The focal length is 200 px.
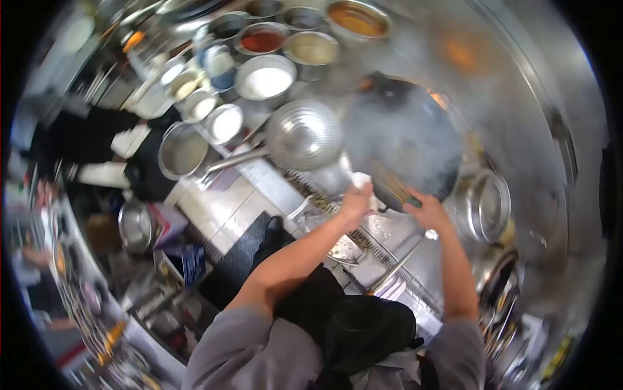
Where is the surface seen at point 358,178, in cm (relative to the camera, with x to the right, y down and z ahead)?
(12.1, -3.8, 50.3)

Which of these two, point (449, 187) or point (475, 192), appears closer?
point (449, 187)

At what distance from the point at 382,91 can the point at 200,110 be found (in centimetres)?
61.0

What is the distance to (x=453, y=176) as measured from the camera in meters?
0.579

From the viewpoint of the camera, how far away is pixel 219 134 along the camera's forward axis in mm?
525

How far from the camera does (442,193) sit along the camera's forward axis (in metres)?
0.573

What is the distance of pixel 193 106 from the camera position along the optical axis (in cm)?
52.7

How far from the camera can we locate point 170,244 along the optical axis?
3.565 ft

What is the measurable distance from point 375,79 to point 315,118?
0.863 ft

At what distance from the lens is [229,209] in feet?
4.531

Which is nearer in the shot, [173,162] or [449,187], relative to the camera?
[449,187]

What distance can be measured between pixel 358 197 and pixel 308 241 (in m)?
0.158

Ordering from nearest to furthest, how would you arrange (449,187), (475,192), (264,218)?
(449,187)
(475,192)
(264,218)

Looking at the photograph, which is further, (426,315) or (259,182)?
(426,315)

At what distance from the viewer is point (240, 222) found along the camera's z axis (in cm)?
138.3

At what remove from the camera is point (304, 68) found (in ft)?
2.069

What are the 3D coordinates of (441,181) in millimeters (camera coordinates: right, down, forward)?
(438, -42, 569)

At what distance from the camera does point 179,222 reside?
1.265 meters

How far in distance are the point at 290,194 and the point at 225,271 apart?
1.071 m

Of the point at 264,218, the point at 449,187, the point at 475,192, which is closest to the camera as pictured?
the point at 449,187

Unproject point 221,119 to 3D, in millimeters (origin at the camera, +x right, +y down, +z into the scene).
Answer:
(-266, -220, 521)

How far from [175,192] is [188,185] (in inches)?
4.97

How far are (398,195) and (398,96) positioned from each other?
347mm
